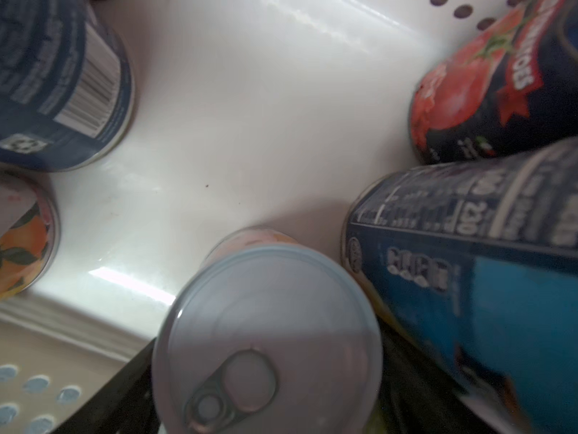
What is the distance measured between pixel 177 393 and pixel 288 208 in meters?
0.097

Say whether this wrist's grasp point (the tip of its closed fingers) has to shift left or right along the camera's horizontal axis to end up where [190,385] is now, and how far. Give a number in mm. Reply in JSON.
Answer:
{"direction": "left", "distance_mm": 19}

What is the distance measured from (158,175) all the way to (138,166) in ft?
0.038

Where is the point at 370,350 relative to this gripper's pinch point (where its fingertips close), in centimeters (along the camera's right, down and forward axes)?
(3.1, -1.2, -2.1)

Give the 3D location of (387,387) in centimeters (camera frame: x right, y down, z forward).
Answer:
(3.4, 5.5, 8.9)

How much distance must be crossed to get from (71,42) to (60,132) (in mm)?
33

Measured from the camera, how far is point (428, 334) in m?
0.081

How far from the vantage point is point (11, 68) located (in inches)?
2.42

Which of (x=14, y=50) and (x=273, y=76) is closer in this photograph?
(x=14, y=50)

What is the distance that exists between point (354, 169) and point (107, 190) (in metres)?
0.140

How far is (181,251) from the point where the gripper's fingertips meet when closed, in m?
0.072

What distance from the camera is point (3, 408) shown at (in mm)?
88

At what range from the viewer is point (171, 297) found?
133 millimetres

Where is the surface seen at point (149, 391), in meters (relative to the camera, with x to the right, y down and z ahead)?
(-0.048, 0.056, 0.080)

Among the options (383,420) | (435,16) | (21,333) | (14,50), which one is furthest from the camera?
(435,16)

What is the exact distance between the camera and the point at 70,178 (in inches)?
4.78

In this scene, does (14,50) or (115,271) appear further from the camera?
(115,271)

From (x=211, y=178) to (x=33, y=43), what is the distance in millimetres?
81

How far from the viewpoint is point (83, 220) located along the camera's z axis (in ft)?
0.405

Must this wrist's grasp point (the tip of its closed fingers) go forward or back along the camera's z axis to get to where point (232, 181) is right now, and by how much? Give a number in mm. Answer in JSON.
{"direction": "forward", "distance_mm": 40}

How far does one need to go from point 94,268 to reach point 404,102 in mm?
199

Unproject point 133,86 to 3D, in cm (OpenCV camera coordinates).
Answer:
(-8.2, -6.4, 12.0)

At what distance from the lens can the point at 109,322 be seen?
12.8cm

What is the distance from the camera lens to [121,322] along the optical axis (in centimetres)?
12.9

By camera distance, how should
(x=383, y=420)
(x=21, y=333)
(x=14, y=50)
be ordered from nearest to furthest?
(x=14, y=50)
(x=383, y=420)
(x=21, y=333)

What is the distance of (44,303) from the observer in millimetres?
121
